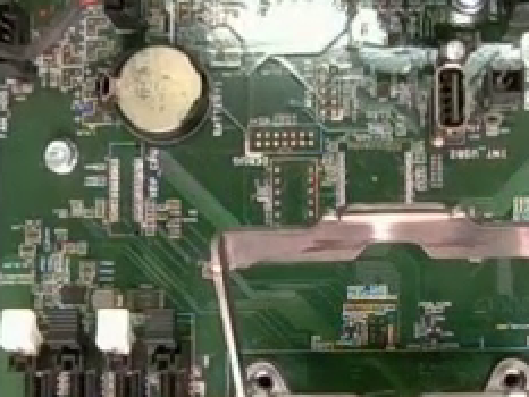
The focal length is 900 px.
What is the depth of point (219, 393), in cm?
20.2
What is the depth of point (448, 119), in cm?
19.6
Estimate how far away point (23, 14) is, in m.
0.209
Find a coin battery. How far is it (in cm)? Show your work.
Location: (160, 91)
Edge pixels: (138, 48), (183, 137)
Size in the image = √((183 - 138)² + (137 - 48)²) = 100 px
Actual size ≈ 2.3 cm
Distance = focal length × actual size / size in the image = 900 × 2.3 / 100 = 20.7 cm
